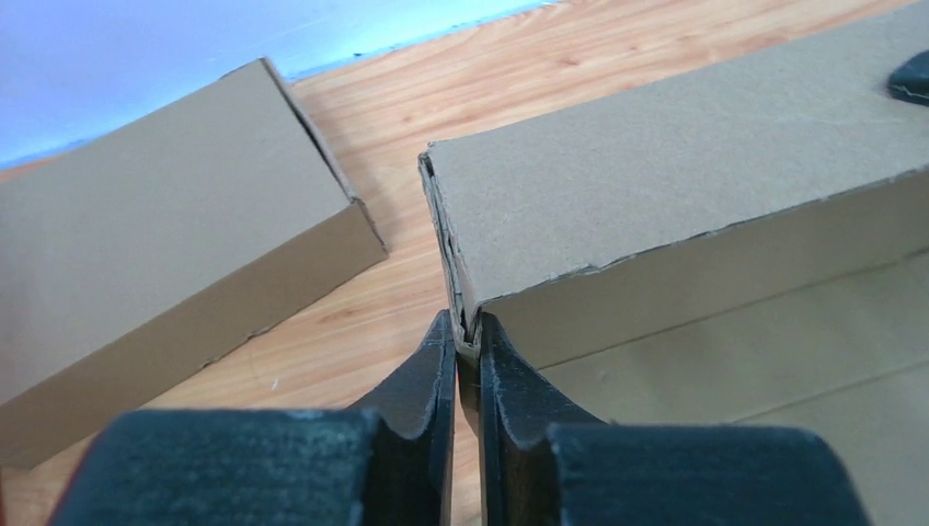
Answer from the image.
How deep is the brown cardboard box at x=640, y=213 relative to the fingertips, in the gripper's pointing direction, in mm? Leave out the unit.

5

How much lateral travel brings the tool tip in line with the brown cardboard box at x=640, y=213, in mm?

right by 43

